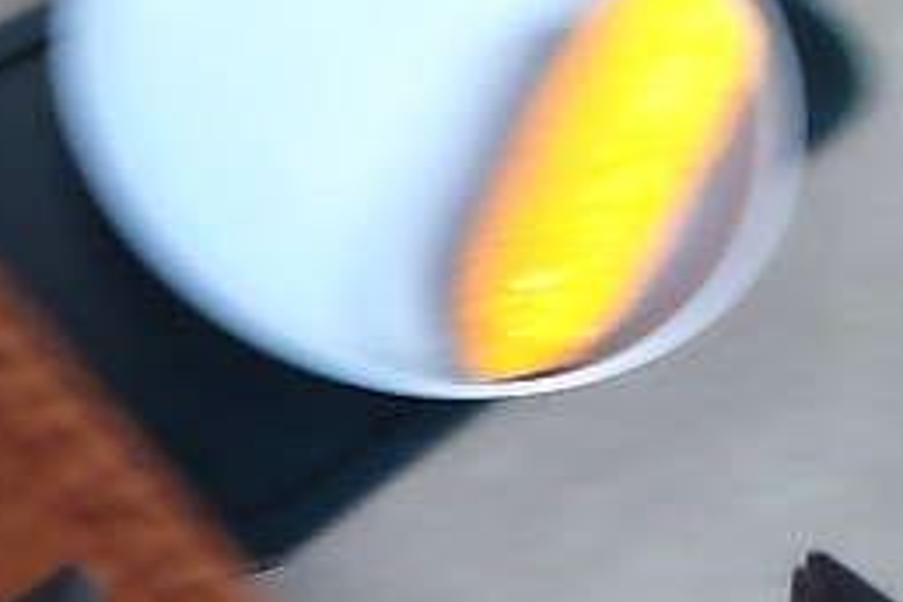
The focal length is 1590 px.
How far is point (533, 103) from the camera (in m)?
0.474
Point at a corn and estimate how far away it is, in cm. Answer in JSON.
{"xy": [607, 173], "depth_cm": 42.1}
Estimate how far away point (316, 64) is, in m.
0.463
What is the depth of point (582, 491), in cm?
42.3
